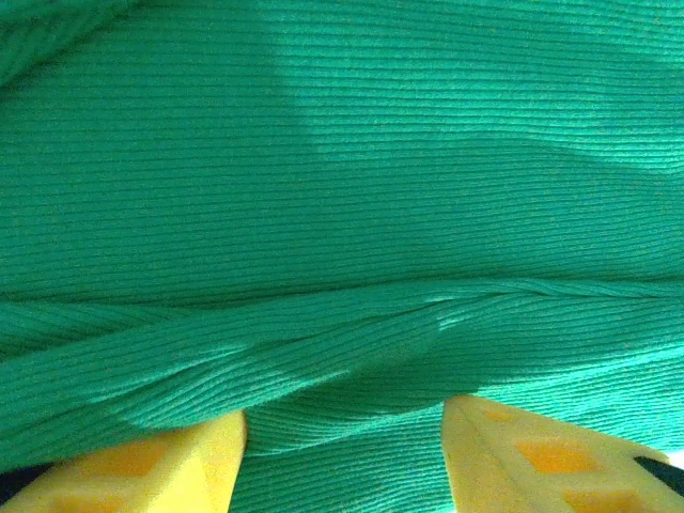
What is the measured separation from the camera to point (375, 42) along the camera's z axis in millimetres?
74

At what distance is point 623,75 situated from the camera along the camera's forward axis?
91 mm

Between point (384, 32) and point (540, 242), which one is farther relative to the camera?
point (540, 242)

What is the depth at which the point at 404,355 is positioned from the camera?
0.086 m

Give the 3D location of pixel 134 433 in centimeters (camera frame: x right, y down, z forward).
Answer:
(-3.2, 2.8, 6.7)

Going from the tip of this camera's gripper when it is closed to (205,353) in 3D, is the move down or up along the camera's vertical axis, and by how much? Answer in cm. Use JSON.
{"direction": "up", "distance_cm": 1.9}

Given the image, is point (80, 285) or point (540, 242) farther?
point (540, 242)

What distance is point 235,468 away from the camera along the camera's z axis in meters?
0.087

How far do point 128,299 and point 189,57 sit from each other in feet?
0.144

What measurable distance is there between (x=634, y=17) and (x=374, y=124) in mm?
59

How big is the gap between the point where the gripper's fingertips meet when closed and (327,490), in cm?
1.8

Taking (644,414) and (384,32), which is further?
(644,414)

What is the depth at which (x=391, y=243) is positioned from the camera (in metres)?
0.086

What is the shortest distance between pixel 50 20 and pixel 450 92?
6.8 cm

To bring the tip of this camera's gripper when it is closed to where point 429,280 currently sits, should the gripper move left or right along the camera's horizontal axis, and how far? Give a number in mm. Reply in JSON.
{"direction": "right", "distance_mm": 19}

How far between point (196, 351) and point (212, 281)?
0.014m

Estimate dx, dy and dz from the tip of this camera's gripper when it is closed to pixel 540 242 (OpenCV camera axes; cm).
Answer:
(4.6, -3.9, 0.2)

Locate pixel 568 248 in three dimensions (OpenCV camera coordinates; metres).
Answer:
(0.054, -0.002, 0.097)

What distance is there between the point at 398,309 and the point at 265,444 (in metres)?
0.040

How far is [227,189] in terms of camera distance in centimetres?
7.5

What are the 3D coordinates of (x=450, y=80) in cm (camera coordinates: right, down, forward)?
(2.2, -3.5, 8.2)

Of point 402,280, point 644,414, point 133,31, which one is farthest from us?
point 644,414

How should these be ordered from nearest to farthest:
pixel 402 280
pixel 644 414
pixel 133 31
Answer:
1. pixel 133 31
2. pixel 402 280
3. pixel 644 414

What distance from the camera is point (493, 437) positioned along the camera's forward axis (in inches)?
2.73

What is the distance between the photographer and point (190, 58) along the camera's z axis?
0.228 feet

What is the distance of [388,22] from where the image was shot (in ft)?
0.243
